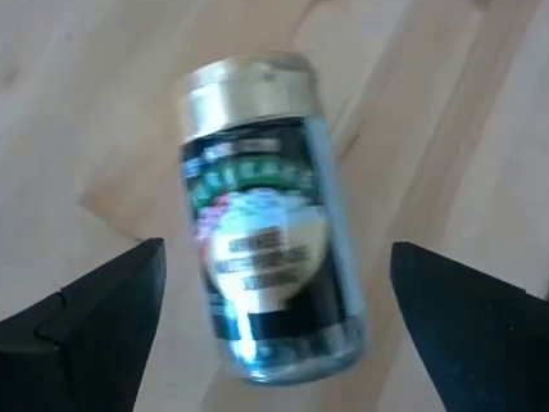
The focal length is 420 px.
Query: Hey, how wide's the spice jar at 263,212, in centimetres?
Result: 5.3 cm
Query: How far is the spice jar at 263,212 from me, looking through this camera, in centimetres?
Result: 13.6 cm
